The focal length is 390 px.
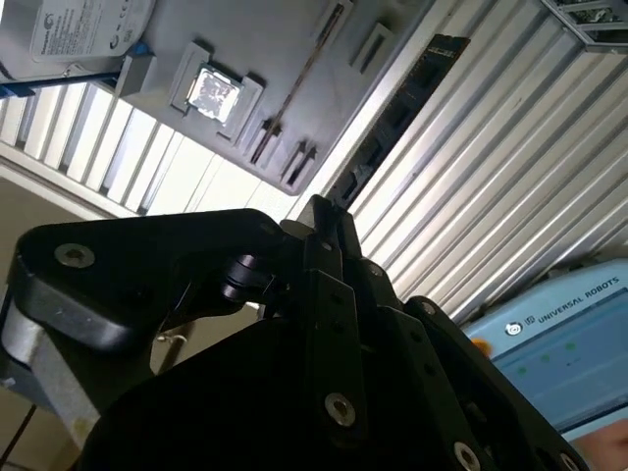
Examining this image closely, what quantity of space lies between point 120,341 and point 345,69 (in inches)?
11.36

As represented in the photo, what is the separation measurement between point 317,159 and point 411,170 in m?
0.086

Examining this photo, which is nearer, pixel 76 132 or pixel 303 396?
pixel 303 396

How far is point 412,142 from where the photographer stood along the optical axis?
0.340 m

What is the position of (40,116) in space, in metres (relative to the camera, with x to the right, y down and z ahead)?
(-0.242, -0.105, 0.340)

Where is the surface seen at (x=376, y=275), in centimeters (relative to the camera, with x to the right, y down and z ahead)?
(2.0, 1.3, 12.1)

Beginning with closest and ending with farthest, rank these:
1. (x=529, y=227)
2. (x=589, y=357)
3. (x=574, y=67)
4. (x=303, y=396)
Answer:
(x=303, y=396)
(x=574, y=67)
(x=529, y=227)
(x=589, y=357)

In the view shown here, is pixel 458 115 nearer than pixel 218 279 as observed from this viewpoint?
No

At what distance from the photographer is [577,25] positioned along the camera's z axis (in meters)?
0.279

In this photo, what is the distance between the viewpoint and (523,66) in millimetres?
309

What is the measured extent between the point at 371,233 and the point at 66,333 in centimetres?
33.2

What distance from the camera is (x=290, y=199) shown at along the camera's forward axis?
1.212 feet

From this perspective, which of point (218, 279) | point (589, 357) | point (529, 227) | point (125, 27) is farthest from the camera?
point (589, 357)

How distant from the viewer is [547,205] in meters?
0.364

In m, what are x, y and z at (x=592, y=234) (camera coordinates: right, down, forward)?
(0.273, -0.001, 0.376)

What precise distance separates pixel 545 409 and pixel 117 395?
1.710 ft

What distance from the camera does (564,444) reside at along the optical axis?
8.0cm

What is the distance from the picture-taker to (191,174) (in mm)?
360

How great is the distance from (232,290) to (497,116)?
30.7 centimetres

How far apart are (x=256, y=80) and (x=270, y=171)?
76 mm

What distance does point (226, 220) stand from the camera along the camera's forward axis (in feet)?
0.345

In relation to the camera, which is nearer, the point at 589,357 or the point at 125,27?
the point at 125,27

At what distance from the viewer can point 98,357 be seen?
0.067 meters
